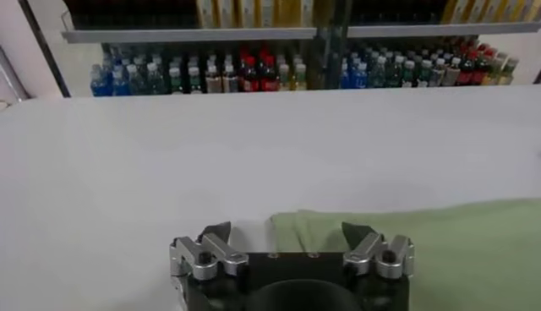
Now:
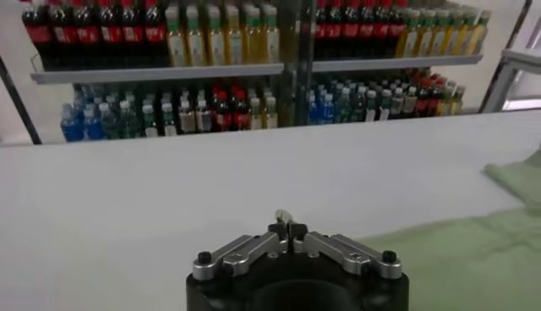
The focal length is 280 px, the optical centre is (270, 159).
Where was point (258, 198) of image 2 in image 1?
[292, 164]
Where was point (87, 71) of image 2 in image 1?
[115, 30]
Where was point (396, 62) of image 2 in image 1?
[441, 29]
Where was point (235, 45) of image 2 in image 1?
[266, 5]
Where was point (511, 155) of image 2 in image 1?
out of view
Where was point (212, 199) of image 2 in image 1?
[244, 162]
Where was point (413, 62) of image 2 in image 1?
[461, 28]
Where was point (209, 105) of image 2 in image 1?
[236, 70]
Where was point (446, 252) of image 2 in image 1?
[505, 235]
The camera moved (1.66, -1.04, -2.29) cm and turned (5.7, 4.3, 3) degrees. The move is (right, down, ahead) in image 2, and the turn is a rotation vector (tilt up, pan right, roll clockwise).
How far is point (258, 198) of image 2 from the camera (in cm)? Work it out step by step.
Same point in image 1: (292, 164)
Lens distortion: small
With the camera's turn undone = (292, 164) rotated by (-5.7, -4.3, -3) degrees = (272, 191)
Disparity in x = 272 − 258 = 14 px
Pixels from centre = 272 − 270 = 2 px
Depth = (focal length × move right − pixels from centre × move ahead) / disparity = (280 × 1.66 − 2 × (-2.29)) / 14 = (464.8 − (-4.58)) / 14 = 469.38 / 14 = 33.5 cm
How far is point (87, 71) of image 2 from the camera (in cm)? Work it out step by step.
Same point in image 1: (115, 30)
Lens distortion: small
With the camera's turn undone = (115, 30) rotated by (-5.7, -4.3, -3) degrees = (87, 66)
Disparity in y = 66 − 71 = -5 px, too small to triangulate
Depth ≈ 96.4 cm
